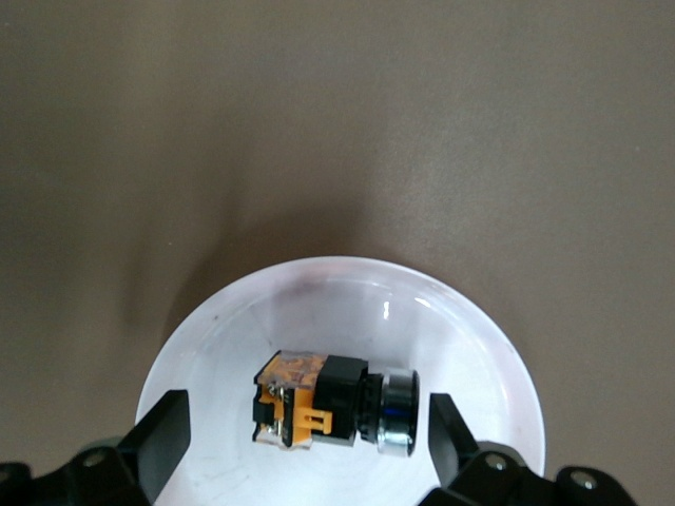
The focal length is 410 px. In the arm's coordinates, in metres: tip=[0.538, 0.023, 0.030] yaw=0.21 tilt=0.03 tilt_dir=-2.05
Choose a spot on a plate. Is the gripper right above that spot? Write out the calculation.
Plate: at (383, 313)
Going straight down, the gripper lands at: (313, 403)
Gap right in the image: about 0.031 m
Gap up in the image: about 0.028 m
Image right, in the arm's axes = (cos(yaw), sin(yaw)) = (cos(0.21), sin(0.21)) = (0.978, 0.208)
Image up, in the arm's axes = (-sin(yaw), cos(yaw)) = (-0.208, 0.978)
Move = gap right * image right + gap up * image up = 0.031 * (0.978, 0.208) + 0.028 * (-0.208, 0.978) = (0.024, 0.034) m
Target = tip + move = (0.538, 0.023) + (0.024, 0.034) = (0.562, 0.057) m
Length of the move = sqrt(0.024^2 + 0.034^2) = 0.042 m
Lined up (within 0.02 m)? 0.042 >= 0.02, so no
